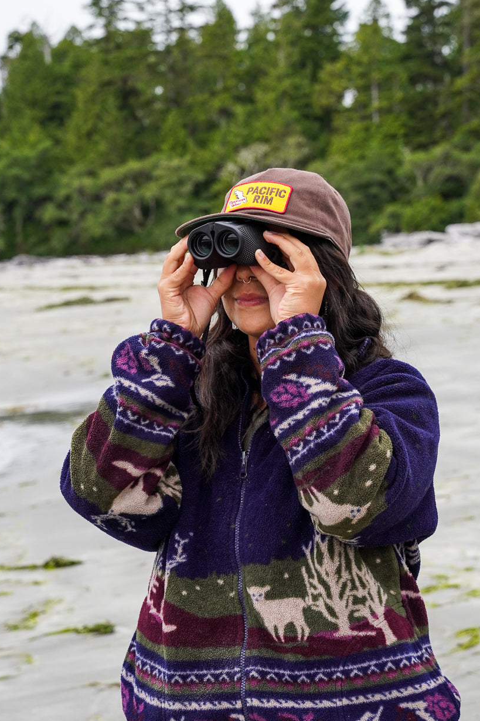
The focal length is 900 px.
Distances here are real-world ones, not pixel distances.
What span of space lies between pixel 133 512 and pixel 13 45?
72989 millimetres

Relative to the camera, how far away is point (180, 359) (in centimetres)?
150

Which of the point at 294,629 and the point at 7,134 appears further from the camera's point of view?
the point at 7,134

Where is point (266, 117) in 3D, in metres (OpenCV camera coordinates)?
(1.28, -11.55, 42.48)

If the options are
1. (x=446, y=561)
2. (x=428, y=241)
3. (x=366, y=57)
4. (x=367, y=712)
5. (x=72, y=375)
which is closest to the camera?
(x=367, y=712)

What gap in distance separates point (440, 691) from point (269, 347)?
23.3 inches

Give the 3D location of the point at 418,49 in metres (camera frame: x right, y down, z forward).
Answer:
(8.88, -15.49, 44.55)

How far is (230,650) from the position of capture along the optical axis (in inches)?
55.9

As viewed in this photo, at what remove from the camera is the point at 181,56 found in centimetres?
4892

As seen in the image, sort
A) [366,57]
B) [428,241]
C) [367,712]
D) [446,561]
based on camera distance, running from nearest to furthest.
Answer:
[367,712]
[446,561]
[428,241]
[366,57]

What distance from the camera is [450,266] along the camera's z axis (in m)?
19.1

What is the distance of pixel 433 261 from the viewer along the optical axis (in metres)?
21.0

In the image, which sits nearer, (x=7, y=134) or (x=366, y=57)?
(x=366, y=57)

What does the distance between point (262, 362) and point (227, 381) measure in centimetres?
21

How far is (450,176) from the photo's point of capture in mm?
35804

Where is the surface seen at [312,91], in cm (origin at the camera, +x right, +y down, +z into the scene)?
(376, -1402, 4669)

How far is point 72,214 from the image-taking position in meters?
42.8

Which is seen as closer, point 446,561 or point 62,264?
point 446,561

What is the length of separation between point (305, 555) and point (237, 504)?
149 millimetres

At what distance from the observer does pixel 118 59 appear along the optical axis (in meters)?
48.7

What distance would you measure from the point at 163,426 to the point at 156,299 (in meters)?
13.5

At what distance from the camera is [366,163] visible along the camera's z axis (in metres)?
37.3

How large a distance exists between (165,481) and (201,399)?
0.17m
